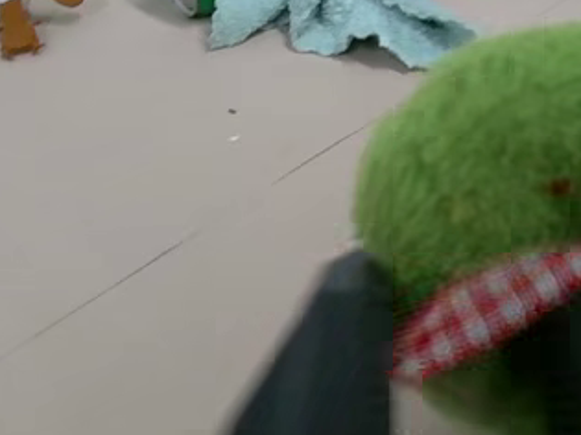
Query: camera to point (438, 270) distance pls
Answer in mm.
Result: 84 millimeters
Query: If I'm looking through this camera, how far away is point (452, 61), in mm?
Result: 89 millimeters
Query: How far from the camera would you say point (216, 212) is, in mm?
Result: 278 millimeters
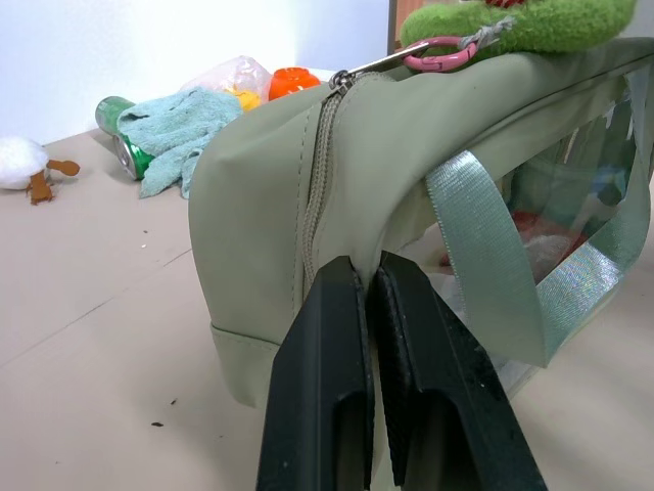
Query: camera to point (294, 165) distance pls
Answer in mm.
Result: 120 millimeters
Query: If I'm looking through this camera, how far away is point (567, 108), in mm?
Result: 129 millimeters
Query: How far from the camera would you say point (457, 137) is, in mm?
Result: 105 millimeters
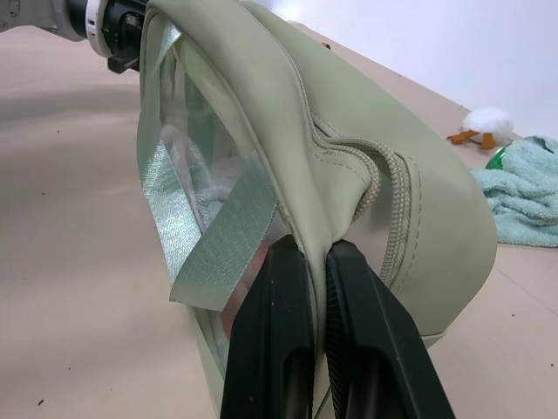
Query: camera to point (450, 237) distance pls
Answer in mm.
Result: 99 millimeters
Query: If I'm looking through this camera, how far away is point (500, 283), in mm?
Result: 298 millimeters
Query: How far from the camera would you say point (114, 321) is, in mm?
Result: 205 millimeters
